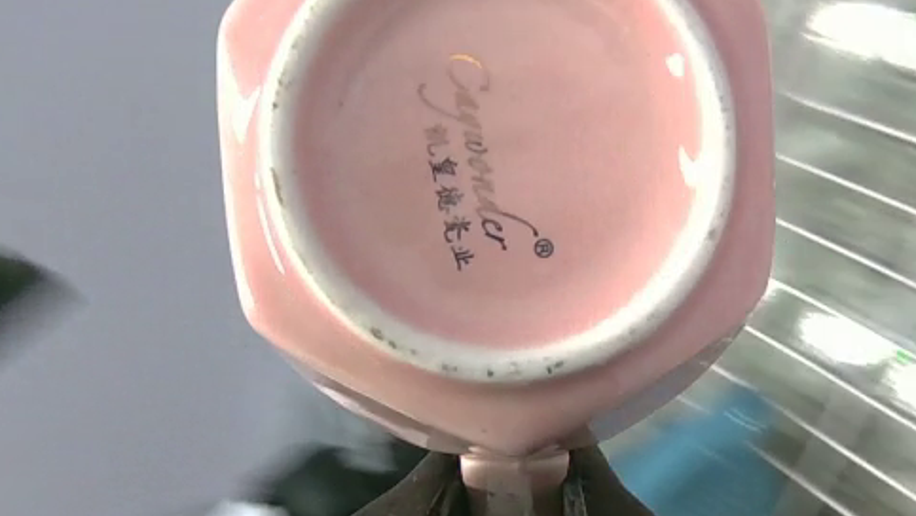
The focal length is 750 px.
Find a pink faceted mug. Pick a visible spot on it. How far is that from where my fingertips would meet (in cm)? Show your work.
Where the fingertips would meet: pixel (520, 437), depth ~ 14.9 cm
Pink faceted mug: pixel (497, 110), depth ~ 8.2 cm
Ahead = object depth - fingertip depth = 8.2 - 14.9 = -6.7 cm
Right of the fingertips ~ 0.0 cm
Down from the fingertips ~ -4.4 cm
Total distance = sqrt(ahead**2 + right**2 + down**2) = sqrt((-6.7)**2 + 0.0**2 + (-4.4)**2) = 8.0 cm
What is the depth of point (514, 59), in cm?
8.2
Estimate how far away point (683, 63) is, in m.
0.081
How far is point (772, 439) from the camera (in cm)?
40.8
